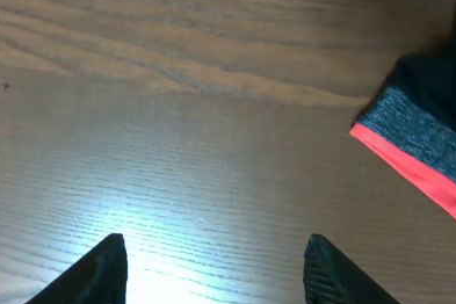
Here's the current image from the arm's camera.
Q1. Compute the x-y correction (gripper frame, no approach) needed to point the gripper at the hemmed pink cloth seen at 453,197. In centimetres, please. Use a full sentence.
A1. The alignment correction needed for the hemmed pink cloth seen at 453,197 in the tool frame is 18.0 cm to the right and 9.7 cm down.

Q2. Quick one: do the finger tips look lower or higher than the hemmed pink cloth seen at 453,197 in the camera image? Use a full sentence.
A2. The finger tips are lower in the camera image.

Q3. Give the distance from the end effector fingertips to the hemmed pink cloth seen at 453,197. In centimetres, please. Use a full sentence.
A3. The hemmed pink cloth seen at 453,197 lies roughly 26.3 cm from the fingertips.

